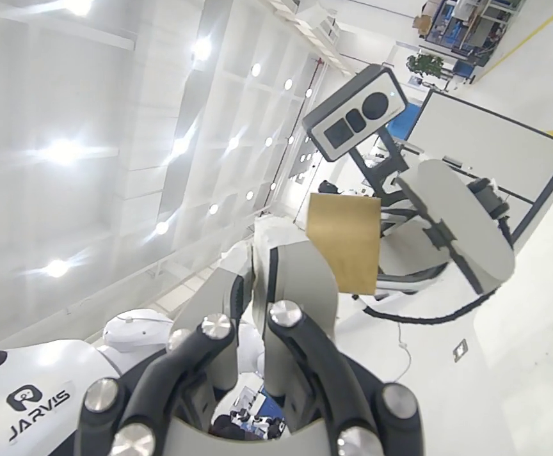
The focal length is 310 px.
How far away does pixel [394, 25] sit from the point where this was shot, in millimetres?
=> I'd say 4772mm.
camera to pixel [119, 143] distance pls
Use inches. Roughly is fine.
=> I'd say 135in.
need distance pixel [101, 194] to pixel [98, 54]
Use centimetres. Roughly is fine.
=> Looks like 154cm.
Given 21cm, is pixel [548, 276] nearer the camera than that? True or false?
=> False.
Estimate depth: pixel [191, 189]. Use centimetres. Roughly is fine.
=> Roughly 507cm.
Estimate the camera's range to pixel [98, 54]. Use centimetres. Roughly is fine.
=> It's roughly 278cm from the lens.
